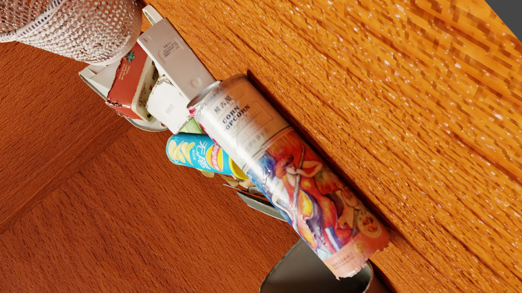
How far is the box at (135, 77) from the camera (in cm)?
75.5
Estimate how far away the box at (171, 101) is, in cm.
68.2
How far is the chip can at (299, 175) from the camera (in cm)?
37.4
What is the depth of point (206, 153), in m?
0.654
